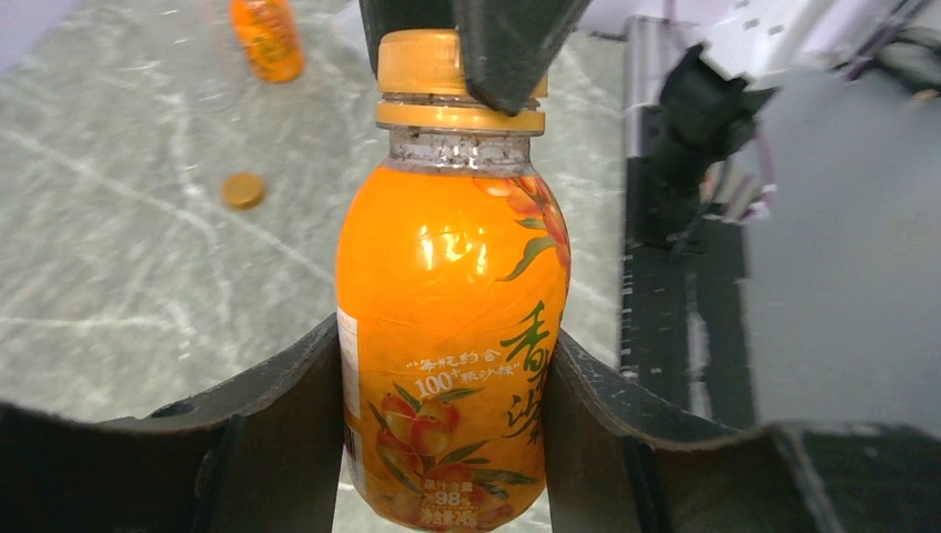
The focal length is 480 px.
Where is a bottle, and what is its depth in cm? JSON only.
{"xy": [452, 247], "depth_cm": 9.8}
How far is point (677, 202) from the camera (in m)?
0.499
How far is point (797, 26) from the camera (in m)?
0.359
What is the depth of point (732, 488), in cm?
4.3
